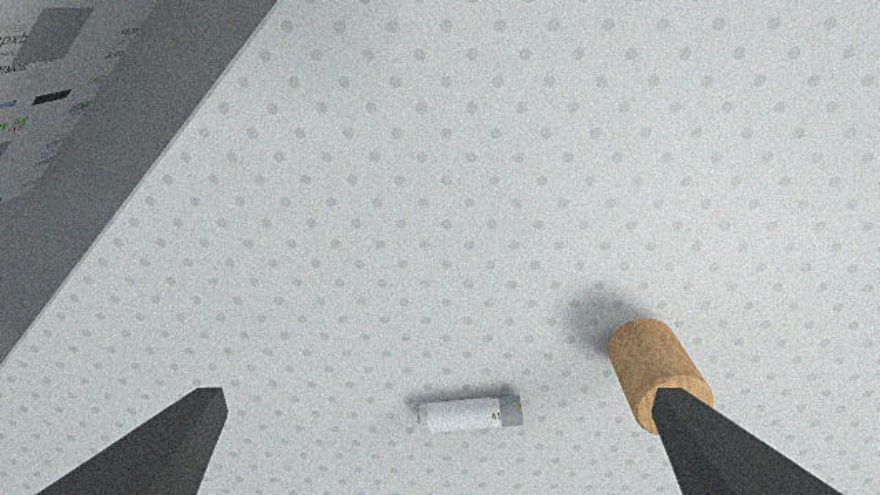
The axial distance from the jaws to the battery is 110 mm.
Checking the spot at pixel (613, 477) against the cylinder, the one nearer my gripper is the cylinder.
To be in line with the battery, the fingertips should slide 15 mm right.
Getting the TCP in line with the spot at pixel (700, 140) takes 102 mm right and 14 mm up.
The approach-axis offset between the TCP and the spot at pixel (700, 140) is 126 mm.
